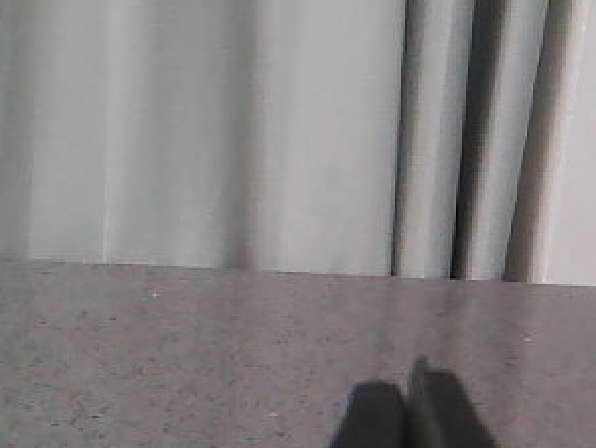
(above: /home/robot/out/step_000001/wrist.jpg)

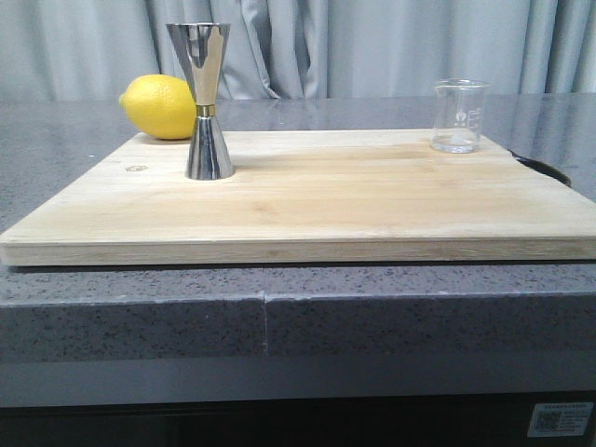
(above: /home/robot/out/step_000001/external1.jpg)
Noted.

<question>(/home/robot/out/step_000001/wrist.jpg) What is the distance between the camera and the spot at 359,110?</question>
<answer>About 78.8 centimetres</answer>
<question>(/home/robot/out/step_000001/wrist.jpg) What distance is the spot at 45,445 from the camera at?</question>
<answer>About 55.1 centimetres</answer>
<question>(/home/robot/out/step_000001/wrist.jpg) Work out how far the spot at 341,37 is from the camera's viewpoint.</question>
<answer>About 77.3 centimetres</answer>
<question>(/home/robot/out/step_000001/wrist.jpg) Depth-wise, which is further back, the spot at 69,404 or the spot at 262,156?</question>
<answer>The spot at 262,156</answer>
